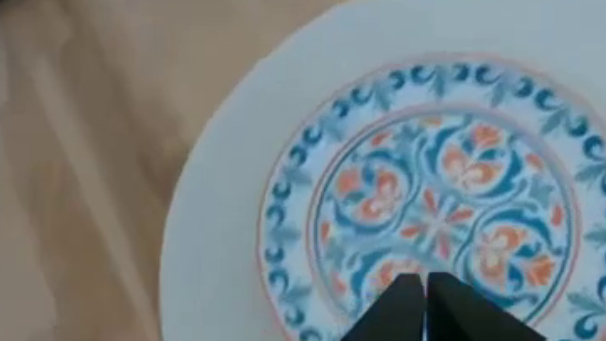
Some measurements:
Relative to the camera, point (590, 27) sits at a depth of 32 centimetres.
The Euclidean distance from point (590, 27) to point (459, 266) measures 17 centimetres.
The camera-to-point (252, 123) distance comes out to 37 centimetres.
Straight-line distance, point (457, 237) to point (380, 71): 13 centimetres.
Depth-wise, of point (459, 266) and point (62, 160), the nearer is point (459, 266).
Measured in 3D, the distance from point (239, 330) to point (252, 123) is 14 centimetres.
